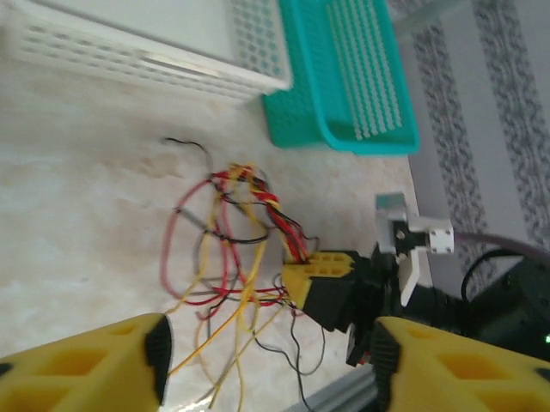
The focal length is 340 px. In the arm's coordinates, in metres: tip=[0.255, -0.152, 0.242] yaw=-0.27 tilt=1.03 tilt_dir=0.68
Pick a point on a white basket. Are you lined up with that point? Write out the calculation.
White basket: at (229, 56)
Going straight down, the gripper lands at: (57, 321)
Gap right in the image ≈ 0.131 m
Gap up in the image ≈ 0.316 m
Image right, in the arm's axes = (cos(yaw), sin(yaw)) = (cos(-0.27), sin(-0.27)) = (0.964, -0.267)
Image up, in the arm's axes = (-sin(yaw), cos(yaw)) = (0.267, 0.964)
Move = gap right · image right + gap up · image up = 0.131 · (0.964, -0.267) + 0.316 · (0.267, 0.964) = (0.211, 0.270) m
New position = tip + move = (0.255, -0.152) + (0.211, 0.270) = (0.466, 0.118) m
Length of the move = √(0.211² + 0.270²) = 0.343 m
Lined up (within 0.02 m)? 0.343 ≥ 0.02, so no
